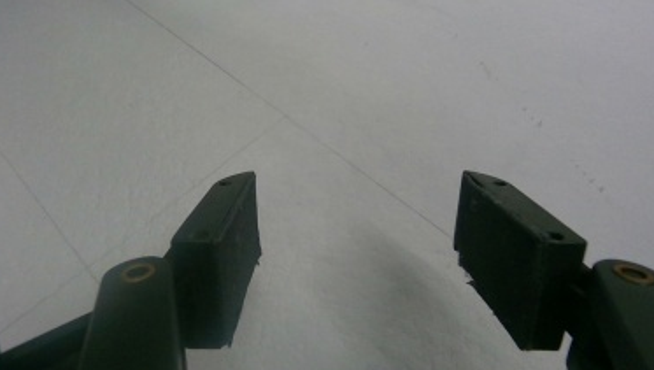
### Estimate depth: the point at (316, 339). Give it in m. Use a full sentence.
The range from the camera to the point at (316, 339) is 0.118 meters.

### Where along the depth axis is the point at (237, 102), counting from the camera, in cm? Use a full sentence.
From where the picture was taken, the point at (237, 102) is about 16.9 centimeters away.

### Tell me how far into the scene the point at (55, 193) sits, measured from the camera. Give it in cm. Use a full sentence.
The point at (55, 193) lies at roughly 14.4 centimeters from the camera.

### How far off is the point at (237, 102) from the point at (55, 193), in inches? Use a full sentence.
The distance of the point at (55, 193) from the point at (237, 102) is about 3.1 inches.

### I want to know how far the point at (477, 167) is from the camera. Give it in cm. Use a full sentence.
The point at (477, 167) appears at a camera distance of 15.3 centimeters.

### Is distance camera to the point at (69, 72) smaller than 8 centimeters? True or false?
false

